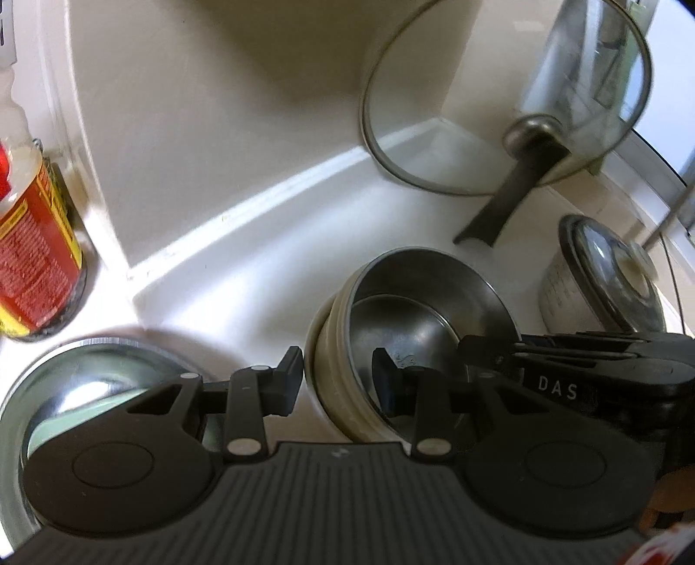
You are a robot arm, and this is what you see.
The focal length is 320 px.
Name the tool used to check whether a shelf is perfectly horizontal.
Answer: A spirit level
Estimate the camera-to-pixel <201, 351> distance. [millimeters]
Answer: 220 mm
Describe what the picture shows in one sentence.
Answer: A black two-fingered gripper reaches toward a round metal container on a white surface, with a glass lid, a metal bowl, a bottle and a lidded container around it.
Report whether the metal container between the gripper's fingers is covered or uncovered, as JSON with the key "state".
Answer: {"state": "uncovered"}
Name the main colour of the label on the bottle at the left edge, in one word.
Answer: Red
